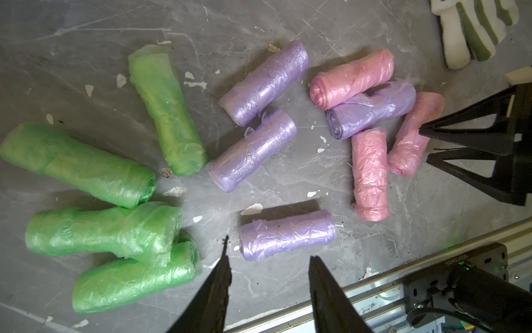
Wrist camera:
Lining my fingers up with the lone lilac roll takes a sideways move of 2 cm to the right.
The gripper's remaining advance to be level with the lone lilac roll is 8 cm.
